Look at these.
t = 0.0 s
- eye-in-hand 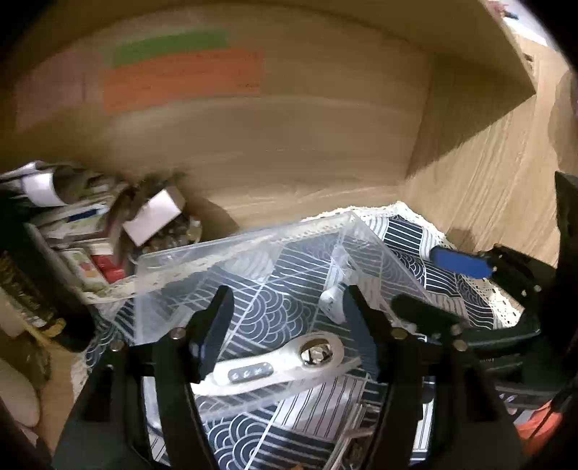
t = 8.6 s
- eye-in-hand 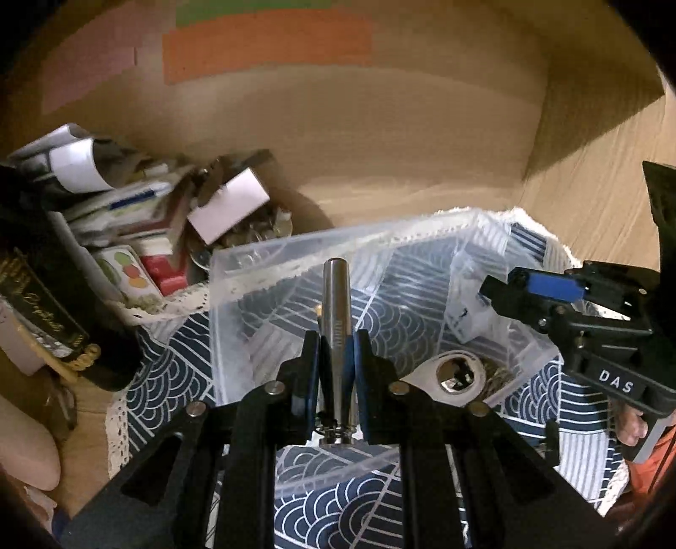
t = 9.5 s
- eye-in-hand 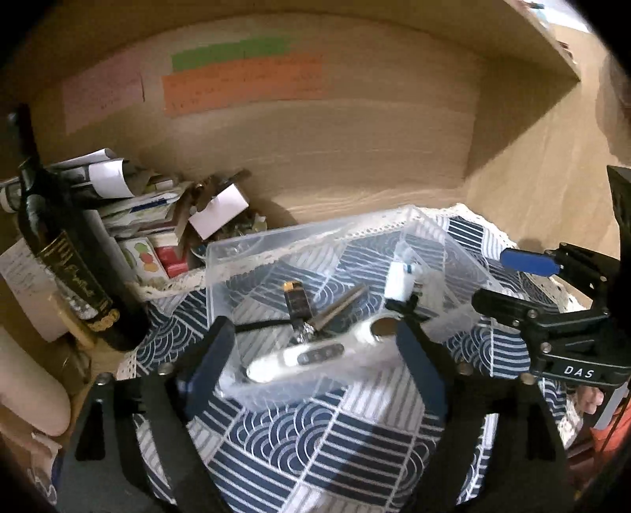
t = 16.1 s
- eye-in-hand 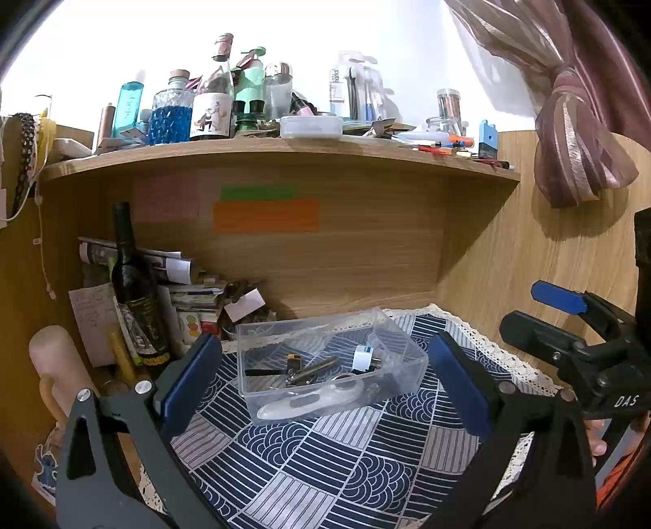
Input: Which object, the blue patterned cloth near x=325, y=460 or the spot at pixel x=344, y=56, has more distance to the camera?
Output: I'd go with the spot at pixel x=344, y=56.
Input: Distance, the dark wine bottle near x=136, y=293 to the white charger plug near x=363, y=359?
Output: 0.354 metres
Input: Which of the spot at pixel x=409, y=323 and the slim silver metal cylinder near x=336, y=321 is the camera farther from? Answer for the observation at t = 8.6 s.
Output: My answer is the spot at pixel x=409, y=323.
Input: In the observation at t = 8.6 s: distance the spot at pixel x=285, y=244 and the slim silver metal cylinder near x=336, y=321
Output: They're about 0.088 metres apart.
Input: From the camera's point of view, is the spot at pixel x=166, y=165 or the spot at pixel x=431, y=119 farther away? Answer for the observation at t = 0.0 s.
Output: The spot at pixel x=431, y=119 is farther.
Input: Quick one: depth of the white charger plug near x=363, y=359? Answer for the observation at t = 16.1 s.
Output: It's roughly 0.376 metres from the lens.
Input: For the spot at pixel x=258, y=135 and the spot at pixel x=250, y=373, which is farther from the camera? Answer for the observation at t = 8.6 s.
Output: It would be the spot at pixel x=258, y=135.
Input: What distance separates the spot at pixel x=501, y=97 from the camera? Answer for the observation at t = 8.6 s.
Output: Estimated at 0.246 metres.
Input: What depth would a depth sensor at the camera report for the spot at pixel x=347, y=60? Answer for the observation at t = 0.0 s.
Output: 0.235 metres.
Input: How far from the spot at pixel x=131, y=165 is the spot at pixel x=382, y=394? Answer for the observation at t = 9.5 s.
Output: About 0.384 metres apart.
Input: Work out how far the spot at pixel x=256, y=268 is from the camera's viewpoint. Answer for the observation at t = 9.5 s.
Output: Roughly 0.290 metres from the viewpoint.
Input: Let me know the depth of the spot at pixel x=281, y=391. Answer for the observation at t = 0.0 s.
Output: 0.170 metres or so.
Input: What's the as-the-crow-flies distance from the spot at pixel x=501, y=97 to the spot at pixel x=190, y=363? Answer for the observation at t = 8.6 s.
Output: About 0.480 metres, straight-line.
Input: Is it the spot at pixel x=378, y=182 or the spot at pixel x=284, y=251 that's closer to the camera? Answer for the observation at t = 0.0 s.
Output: Closer: the spot at pixel x=284, y=251
